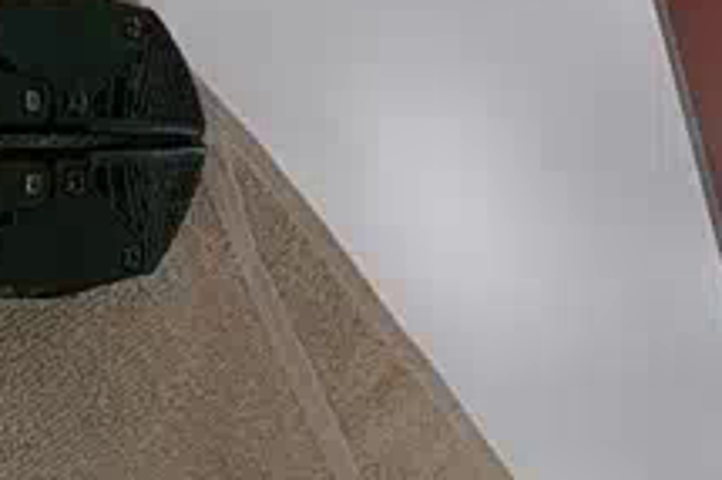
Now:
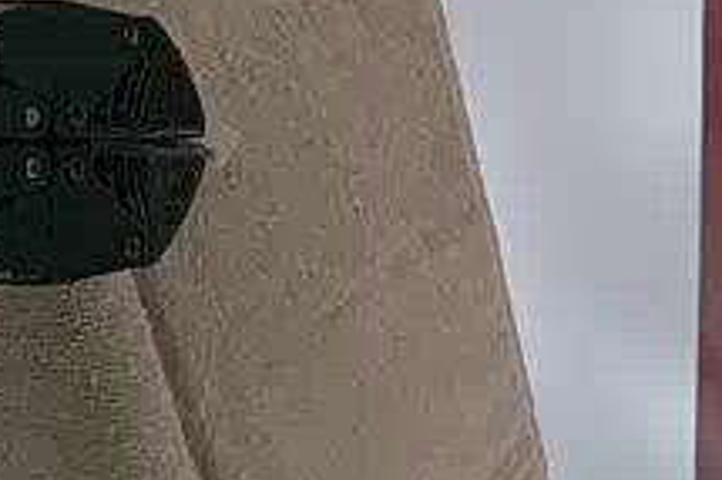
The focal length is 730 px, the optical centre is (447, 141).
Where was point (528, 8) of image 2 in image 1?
[392, 159]
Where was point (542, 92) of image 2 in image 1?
[451, 247]
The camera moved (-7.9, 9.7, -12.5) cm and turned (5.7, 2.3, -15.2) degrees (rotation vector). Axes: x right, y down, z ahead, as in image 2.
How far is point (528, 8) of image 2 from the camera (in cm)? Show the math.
Same point in image 1: (392, 159)
Lens distortion: small
Corrected for the turn = (392, 159) rotated by (-5.7, -2.3, 15.2) degrees = (350, 212)
Disparity in y = 212 − 8 = 204 px
Pixels from centre = 212 − 141 = 71 px
Depth = (focal length × move down − pixels from centre × move ahead) ÷ disparity = (730 × 9.7 − 71 × (-12.5)) ÷ 204 = (7081 − (-887.5)) ÷ 204 = 7968.5 ÷ 204 = 39.1 cm
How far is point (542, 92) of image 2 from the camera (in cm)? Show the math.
Same point in image 1: (451, 247)
Lens distortion: small
Corrected for the turn = (451, 247) rotated by (-5.7, -2.3, 15.2) degrees = (384, 315)
Disparity in y = 315 − 92 = 223 px
Pixels from centre = 315 − 141 = 174 px
Depth = (focal length × move down − pixels from centre × move ahead) ÷ disparity = (730 × 9.7 − 174 × (-12.5)) ÷ 223 = (7081 − (-2175)) ÷ 223 = 9256 ÷ 223 = 41.5 cm
